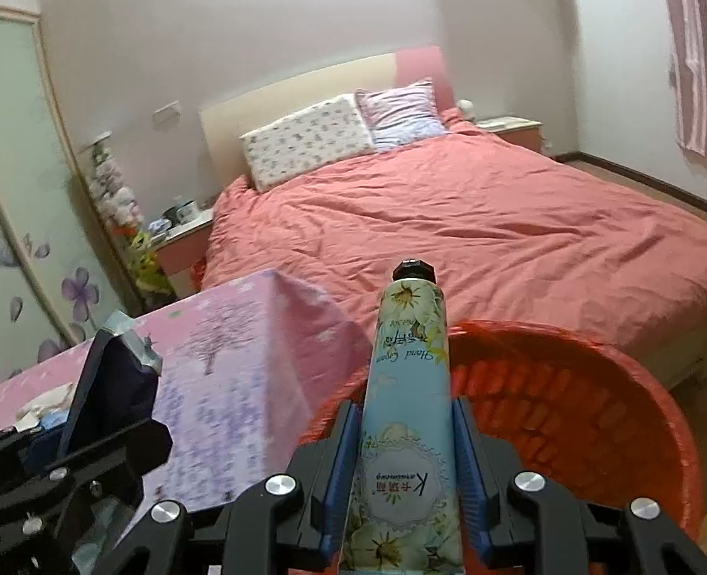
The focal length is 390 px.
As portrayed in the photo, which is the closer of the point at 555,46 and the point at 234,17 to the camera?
the point at 234,17

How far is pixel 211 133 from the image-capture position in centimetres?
203.4

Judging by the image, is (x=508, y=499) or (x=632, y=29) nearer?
(x=508, y=499)

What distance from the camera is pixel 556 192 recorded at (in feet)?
3.657

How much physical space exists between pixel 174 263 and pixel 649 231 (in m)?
2.186

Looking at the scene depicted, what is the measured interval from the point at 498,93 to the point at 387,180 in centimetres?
140.9

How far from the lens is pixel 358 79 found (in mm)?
2064

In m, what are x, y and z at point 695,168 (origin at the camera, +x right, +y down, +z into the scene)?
(2.043, -0.794, 1.612)

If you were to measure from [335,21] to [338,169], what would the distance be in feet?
3.262

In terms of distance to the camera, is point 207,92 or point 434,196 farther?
point 207,92

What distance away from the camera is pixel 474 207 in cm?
115.3

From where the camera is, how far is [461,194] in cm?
127.8

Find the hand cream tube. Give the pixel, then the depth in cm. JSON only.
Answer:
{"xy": [408, 408], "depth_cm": 10.4}

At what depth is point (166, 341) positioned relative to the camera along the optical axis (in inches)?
16.83

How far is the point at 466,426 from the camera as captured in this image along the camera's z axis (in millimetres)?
96

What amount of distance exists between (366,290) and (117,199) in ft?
6.085

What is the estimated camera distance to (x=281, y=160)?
1.985 meters

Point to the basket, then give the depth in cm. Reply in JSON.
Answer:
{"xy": [628, 402], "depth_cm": 22.3}

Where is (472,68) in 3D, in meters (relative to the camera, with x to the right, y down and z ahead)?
(0.742, -1.481, 2.223)
